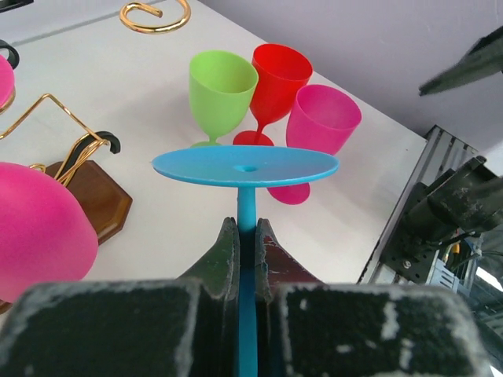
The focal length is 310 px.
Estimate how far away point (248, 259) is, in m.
0.124
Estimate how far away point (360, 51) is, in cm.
69.0
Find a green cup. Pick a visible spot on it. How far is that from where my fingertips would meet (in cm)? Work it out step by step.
Where the fingertips would meet: pixel (249, 227), depth ≈ 14.9 cm
Green cup: pixel (224, 80), depth ≈ 40.7 cm
Forward = object depth - fingertip depth = 40.7 - 14.9 = 25.8 cm
Right of the fingertips ≈ -3.7 cm
Down from the fingertips ≈ -16.3 cm
Distance = √(forward² + right² + down²) = √(25.8² + (-3.7)² + (-16.3)²) = 30.7 cm
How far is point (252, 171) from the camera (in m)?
0.120
